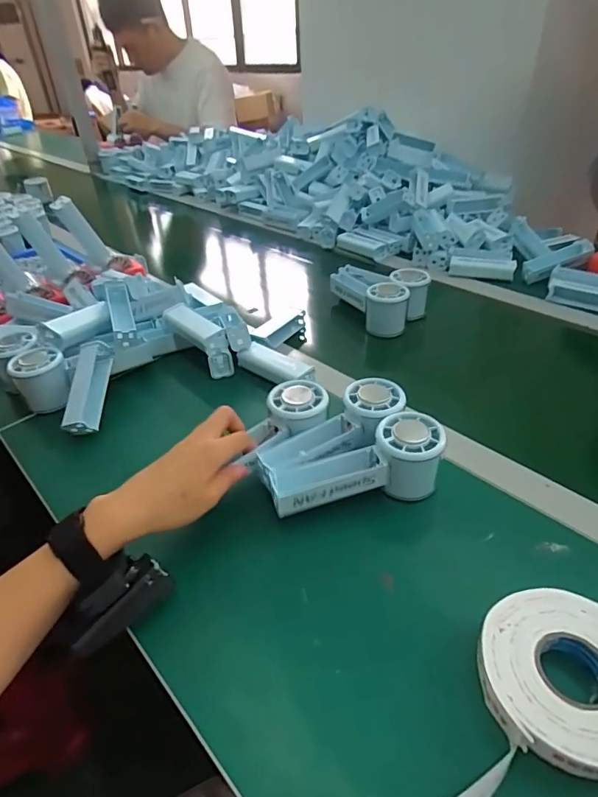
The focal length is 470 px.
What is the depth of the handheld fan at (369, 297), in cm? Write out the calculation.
Opposite edges: (330, 287), (407, 311)
Actual size ≈ 11.8 cm
Size in pixels = √((407 − 330)² + (311 − 287)²) = 81 px
Depth = focal length × actual size ÷ size in pixels = 470 × 11.8 ÷ 81 = 68.5 cm
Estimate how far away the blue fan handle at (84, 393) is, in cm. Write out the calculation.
Opposite edges: (100, 340), (77, 435)
Actual size ≈ 10.7 cm
Size in pixels = √((100 − 77)² + (435 − 340)²) = 98 px
Depth = focal length × actual size ÷ size in pixels = 470 × 10.7 ÷ 98 = 51.3 cm
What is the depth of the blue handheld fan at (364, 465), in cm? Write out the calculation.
Opposite edges: (271, 500), (446, 444)
Actual size ≈ 15.8 cm
Size in pixels = √((446 − 271)² + (500 − 444)²) = 184 px
Depth = focal length × actual size ÷ size in pixels = 470 × 15.8 ÷ 184 = 40.4 cm
